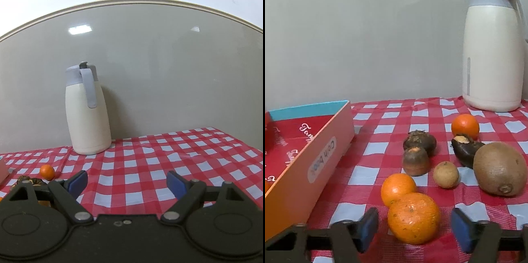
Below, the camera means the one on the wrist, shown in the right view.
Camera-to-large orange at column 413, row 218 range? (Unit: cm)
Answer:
14 centimetres
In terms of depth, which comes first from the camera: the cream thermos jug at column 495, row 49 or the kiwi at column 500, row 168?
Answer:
The kiwi
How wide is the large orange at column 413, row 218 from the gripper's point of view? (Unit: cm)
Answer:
4 centimetres
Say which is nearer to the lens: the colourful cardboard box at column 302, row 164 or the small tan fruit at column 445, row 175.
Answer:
The colourful cardboard box
